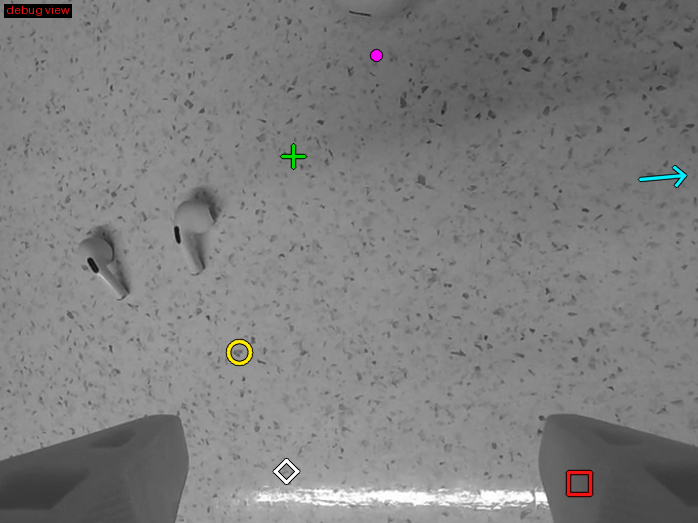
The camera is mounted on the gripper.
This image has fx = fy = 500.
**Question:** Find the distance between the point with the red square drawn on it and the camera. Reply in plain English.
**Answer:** 78 millimetres or so.

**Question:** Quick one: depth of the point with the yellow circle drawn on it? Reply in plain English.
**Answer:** Depth: 224 millimetres.

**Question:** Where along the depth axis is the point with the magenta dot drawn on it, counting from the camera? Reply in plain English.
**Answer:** That's 195 millimetres.

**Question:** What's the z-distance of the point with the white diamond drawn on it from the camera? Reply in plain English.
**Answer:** 220 millimetres, roughly.

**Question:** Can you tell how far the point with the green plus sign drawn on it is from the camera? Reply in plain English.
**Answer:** The point with the green plus sign drawn on it sits about 210 millimetres away.

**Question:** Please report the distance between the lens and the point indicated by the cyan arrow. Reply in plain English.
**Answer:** I'd say 165 millimetres.

